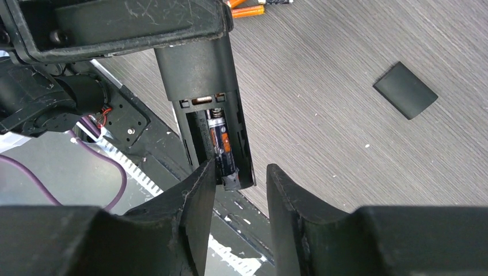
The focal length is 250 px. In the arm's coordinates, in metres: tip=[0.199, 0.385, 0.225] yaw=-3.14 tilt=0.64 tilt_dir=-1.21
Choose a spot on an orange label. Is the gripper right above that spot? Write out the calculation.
Orange label: pixel (224, 134)
Going straight down, the gripper lands at: (240, 166)
Gap right in the picture ≈ -0.007 m
Gap up in the picture ≈ 0.021 m
Picture right, in the arm's axes = (cos(yaw), sin(yaw)) = (cos(-3.14), sin(-3.14)) = (-1.000, -0.002)
Picture up, in the arm's axes = (-sin(yaw), cos(yaw)) = (0.002, -1.000)
Move = gap right × picture right + gap up × picture up = -0.007 × (-1.000, -0.002) + 0.021 × (0.002, -1.000) = (0.007, -0.021) m
Goal = tip + move = (0.199, 0.385) + (0.007, -0.021) = (0.206, 0.364) m
Length of the move = √(0.007² + (-0.021)²) = 0.022 m
Lined up (within 0.02 m)? 0.022 ≥ 0.02, so no
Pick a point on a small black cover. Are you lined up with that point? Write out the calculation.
Small black cover: pixel (407, 93)
Going straight down, the gripper lands at: (240, 166)
Gap right in the picture ≈ 0.150 m
Gap up in the picture ≈ 0.029 m
Picture right, in the arm's axes = (cos(yaw), sin(yaw)) = (cos(-3.14), sin(-3.14)) = (-1.000, -0.002)
Picture up, in the arm's axes = (-sin(yaw), cos(yaw)) = (0.002, -1.000)
Move = gap right × picture right + gap up × picture up = 0.150 × (-1.000, -0.002) + 0.029 × (0.002, -1.000) = (-0.150, -0.029) m
Goal = tip + move = (0.199, 0.385) + (-0.150, -0.029) = (0.049, 0.356) m
Length of the move = √((-0.150)² + (-0.029)²) = 0.153 m
Lined up (within 0.02 m)? 0.153 ≥ 0.02, so no
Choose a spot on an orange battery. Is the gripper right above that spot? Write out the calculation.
Orange battery: pixel (243, 11)
Going straight down, the gripper lands at: (240, 166)
Gap right in the picture ≈ -0.051 m
Gap up in the picture ≈ 0.122 m
Picture right, in the arm's axes = (cos(yaw), sin(yaw)) = (cos(-3.14), sin(-3.14)) = (-1.000, -0.002)
Picture up, in the arm's axes = (-sin(yaw), cos(yaw)) = (0.002, -1.000)
Move = gap right × picture right + gap up × picture up = -0.051 × (-1.000, -0.002) + 0.122 × (0.002, -1.000) = (0.051, -0.122) m
Goal = tip + move = (0.199, 0.385) + (0.051, -0.122) = (0.250, 0.263) m
Length of the move = √(0.051² + (-0.122)²) = 0.132 m
Lined up (within 0.02 m)? 0.132 ≥ 0.02, so no
